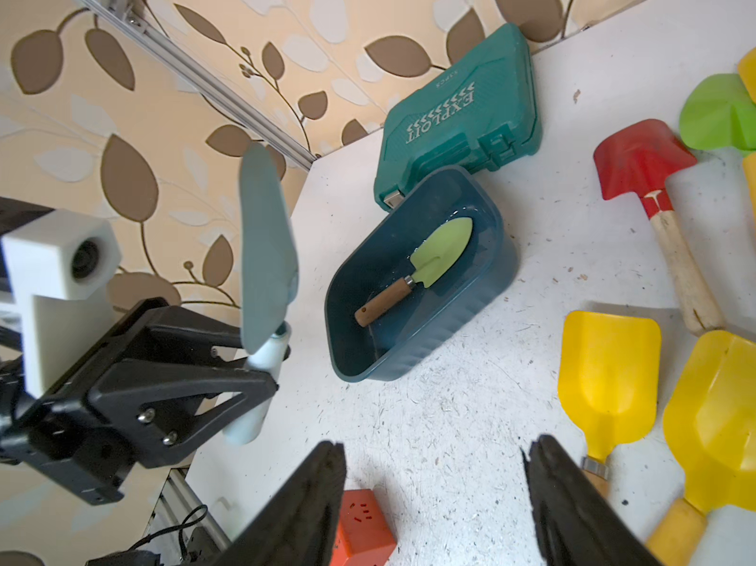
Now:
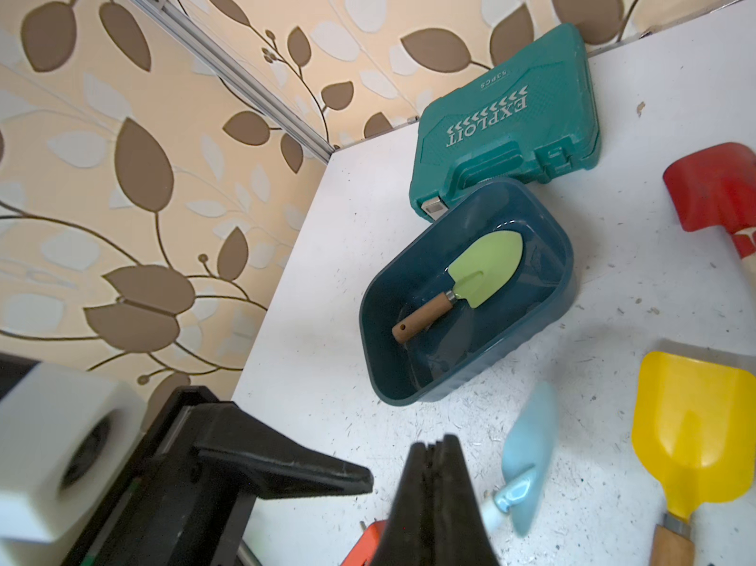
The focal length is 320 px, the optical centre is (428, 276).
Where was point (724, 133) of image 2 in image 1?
[645, 111]
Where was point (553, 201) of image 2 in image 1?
[499, 186]
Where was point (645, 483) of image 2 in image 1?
[571, 434]
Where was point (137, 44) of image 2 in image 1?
[122, 66]
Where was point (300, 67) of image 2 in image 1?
[276, 80]
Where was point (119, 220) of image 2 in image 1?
hidden
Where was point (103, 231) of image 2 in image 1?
hidden
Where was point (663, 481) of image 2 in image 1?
[585, 429]
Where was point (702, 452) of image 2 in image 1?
[618, 399]
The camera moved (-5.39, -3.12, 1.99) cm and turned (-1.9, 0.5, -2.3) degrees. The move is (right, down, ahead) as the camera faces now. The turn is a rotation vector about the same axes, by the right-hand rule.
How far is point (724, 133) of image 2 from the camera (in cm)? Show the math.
Same point in image 1: (645, 111)
Lens distortion: small, but non-square pixels can throw off triangulation
Depth by eye: about 29.1 cm
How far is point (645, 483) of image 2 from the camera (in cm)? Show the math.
Same point in image 1: (571, 434)
Lens distortion: small, but non-square pixels can throw off triangulation
Depth by eye: about 23.7 cm
